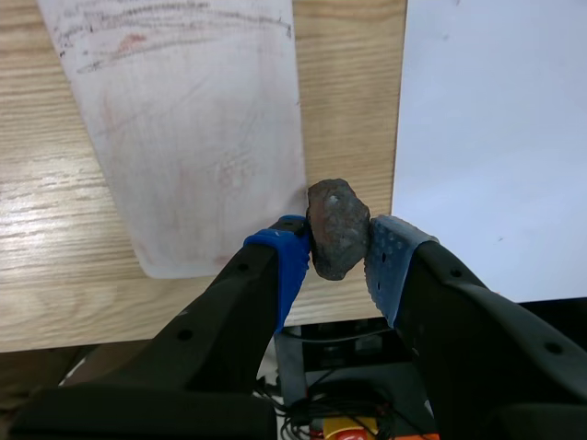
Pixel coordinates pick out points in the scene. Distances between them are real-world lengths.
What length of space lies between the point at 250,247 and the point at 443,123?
3.03 inches

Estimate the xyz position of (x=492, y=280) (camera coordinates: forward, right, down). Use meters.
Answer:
(0.160, 0.089, 0.027)

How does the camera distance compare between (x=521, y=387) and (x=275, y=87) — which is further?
(x=275, y=87)

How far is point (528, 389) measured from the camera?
7.0 centimetres

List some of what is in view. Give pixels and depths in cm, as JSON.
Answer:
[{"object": "streak plate", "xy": [193, 128], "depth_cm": 10.8}]

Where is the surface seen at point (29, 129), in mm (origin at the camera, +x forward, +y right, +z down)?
(116, -84, -29)

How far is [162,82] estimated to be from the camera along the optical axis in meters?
0.101

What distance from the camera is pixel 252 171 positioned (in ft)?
0.383

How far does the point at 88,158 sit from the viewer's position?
0.401ft

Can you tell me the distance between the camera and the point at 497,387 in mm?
79

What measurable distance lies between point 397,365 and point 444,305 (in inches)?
13.24

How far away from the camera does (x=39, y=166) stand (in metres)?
0.122

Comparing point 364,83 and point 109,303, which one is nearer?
point 364,83

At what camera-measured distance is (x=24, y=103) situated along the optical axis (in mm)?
111

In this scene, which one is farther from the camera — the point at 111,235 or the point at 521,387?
the point at 111,235

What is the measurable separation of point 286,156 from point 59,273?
10.6 cm

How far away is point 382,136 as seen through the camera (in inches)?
4.86

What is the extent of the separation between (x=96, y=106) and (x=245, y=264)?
0.204 feet
